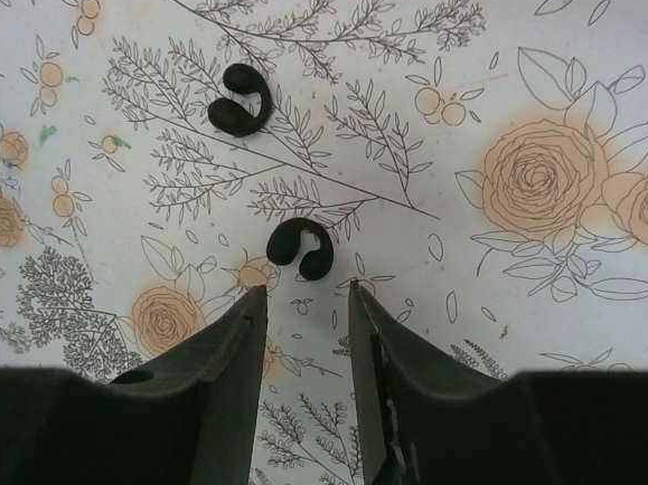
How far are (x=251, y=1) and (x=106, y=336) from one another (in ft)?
0.563

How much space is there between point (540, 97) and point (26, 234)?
0.241m

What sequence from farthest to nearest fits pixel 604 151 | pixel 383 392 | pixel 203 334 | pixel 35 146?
pixel 35 146
pixel 604 151
pixel 203 334
pixel 383 392

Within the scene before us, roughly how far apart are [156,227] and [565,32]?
17.7 cm

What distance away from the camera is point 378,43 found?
16.0cm

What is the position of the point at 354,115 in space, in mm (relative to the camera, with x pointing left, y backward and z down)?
(-11, -168, -48)

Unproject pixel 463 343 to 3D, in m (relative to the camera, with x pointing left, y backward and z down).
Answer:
(-0.055, -0.175, 0.040)

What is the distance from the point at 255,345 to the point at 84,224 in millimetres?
142

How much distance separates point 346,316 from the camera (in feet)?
0.607

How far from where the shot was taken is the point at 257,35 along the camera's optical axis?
0.171 m

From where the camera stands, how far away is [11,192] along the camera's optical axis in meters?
0.217

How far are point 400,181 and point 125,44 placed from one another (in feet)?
0.430

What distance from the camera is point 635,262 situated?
15.5cm

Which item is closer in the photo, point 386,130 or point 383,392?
point 383,392

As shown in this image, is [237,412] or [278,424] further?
[278,424]

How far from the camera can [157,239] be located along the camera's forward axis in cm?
20.1

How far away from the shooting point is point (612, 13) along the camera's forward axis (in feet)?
0.465

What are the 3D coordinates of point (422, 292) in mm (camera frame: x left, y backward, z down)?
(-39, -175, 20)

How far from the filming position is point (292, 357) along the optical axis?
195 mm

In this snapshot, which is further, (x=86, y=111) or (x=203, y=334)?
(x=86, y=111)

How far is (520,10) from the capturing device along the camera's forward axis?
148mm

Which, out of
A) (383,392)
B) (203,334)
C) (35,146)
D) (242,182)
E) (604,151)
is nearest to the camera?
(383,392)

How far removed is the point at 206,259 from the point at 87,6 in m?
0.122
